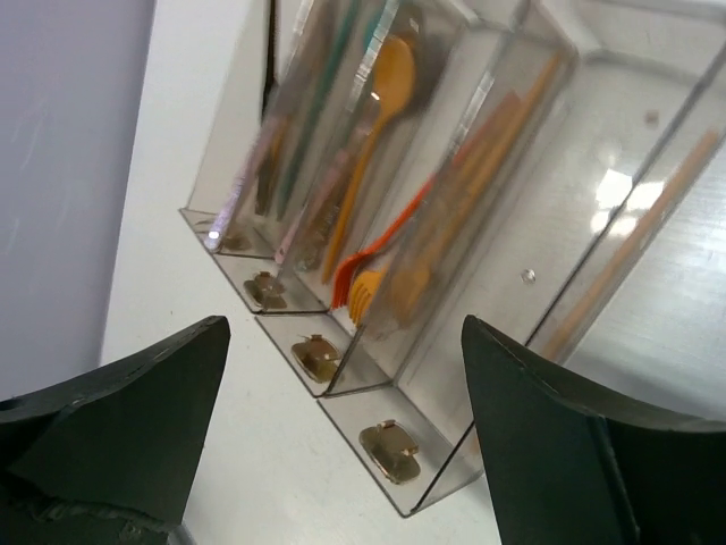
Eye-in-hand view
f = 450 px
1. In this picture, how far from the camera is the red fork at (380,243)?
11.9 inches.
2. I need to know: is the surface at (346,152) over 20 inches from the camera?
No.
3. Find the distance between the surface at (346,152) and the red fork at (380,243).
3.1 inches.
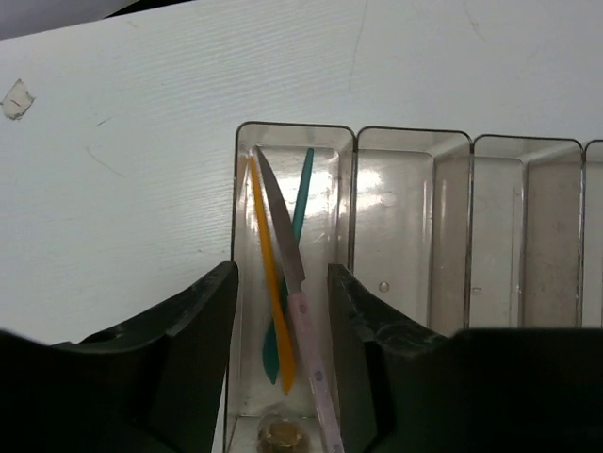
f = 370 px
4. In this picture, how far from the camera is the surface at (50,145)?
11.7 inches.
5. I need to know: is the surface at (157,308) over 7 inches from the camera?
No.
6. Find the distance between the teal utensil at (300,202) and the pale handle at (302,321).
3.7 inches.
